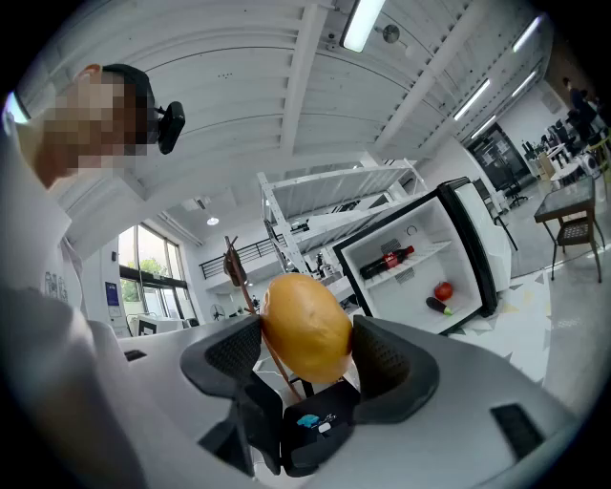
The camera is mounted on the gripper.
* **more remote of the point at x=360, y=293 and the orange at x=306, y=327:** The point at x=360, y=293
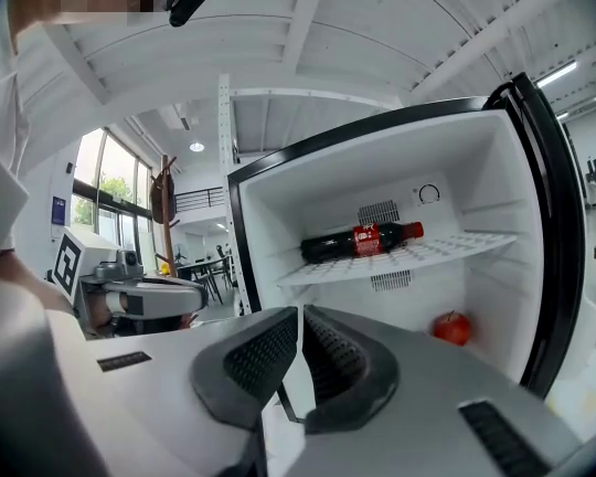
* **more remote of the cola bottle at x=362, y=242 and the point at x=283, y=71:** The point at x=283, y=71
